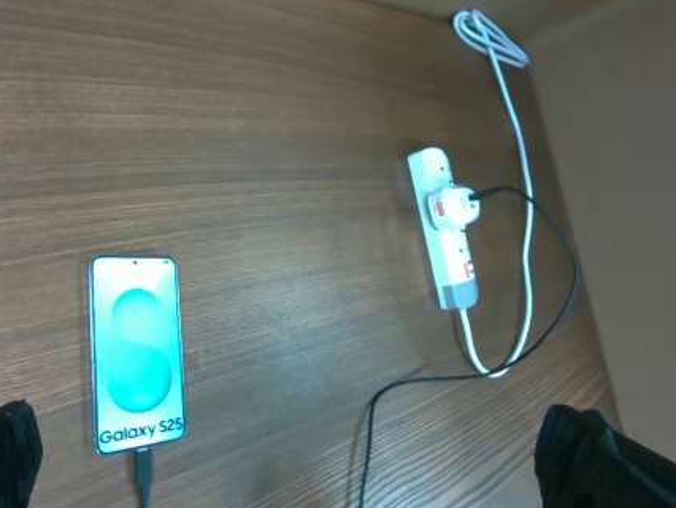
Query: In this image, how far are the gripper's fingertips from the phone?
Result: 325 mm.
